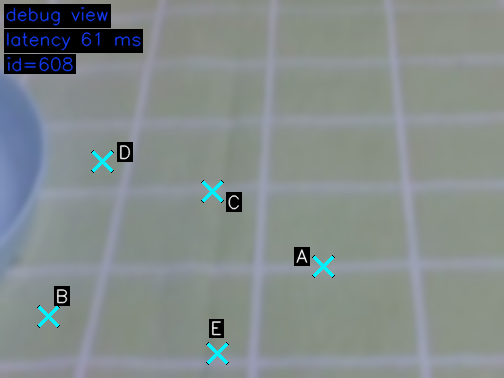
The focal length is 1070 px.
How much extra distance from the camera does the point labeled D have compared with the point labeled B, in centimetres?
5.3

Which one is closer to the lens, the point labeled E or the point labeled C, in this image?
point labeled E

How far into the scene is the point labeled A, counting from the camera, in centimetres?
31.6

